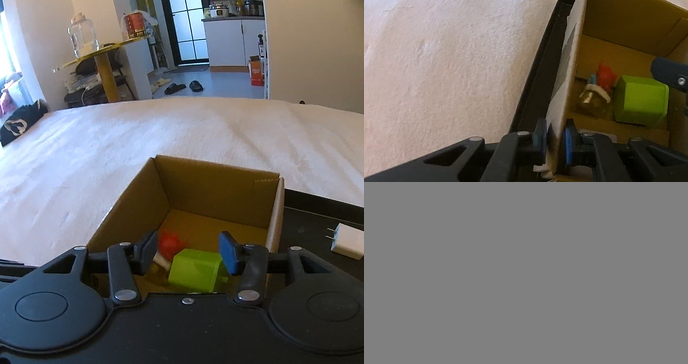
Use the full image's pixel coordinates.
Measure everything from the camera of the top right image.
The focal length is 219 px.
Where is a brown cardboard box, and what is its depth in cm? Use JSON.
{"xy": [632, 13], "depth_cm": 23.7}
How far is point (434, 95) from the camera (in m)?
0.214
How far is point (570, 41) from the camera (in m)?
0.173
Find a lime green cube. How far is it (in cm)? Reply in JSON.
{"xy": [641, 100], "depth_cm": 20.2}
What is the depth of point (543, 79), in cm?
24.4
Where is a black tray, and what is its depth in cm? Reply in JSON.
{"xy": [541, 63], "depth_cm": 25.3}
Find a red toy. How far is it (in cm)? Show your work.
Location: (606, 75)
Opposite edges: (595, 73), (615, 80)
Size in pixels = √((615 − 595)² + (80 − 73)²) = 21 px
Real size ≈ 2.2 cm
Depth = focal length × real size ÷ size in pixels = 219 × 2.2 ÷ 21 = 22.9 cm
